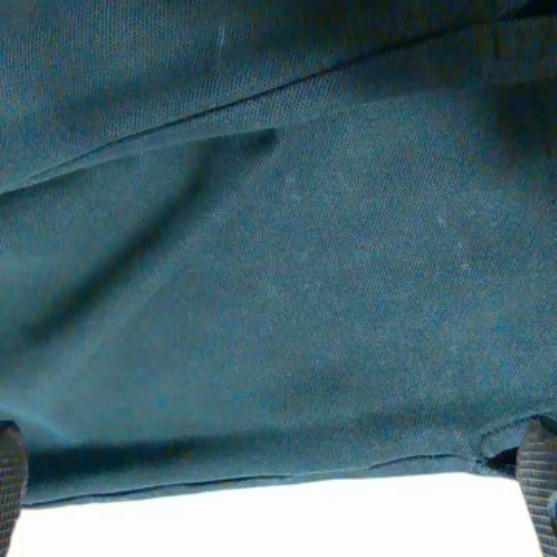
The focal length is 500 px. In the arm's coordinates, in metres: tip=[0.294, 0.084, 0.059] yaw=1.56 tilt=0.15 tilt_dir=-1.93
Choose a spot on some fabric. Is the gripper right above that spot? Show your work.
Fabric: pixel (215, 234)
Where the gripper would land: (300, 304)
Gap right in the picture ~ -0.027 m
Gap up in the picture ~ 0.022 m
Picture right, in the arm's axes = (cos(yaw), sin(yaw)) = (cos(1.56), sin(1.56)) = (0.011, 1.000)
Picture up, in the arm's axes = (-sin(yaw), cos(yaw)) = (-1.000, 0.011)
Move = gap right * picture right + gap up * picture up = -0.027 * (0.011, 1.000) + 0.022 * (-1.000, 0.011) = (-0.022, -0.027) m
New position = tip + move = (0.294, 0.084) + (-0.022, -0.027) = (0.272, 0.057) m
Length of the move = sqrt((-0.022)**2 + (-0.027)**2) = 0.035 m
Lined up (within 0.02 m)? 0.035 >= 0.02, so no
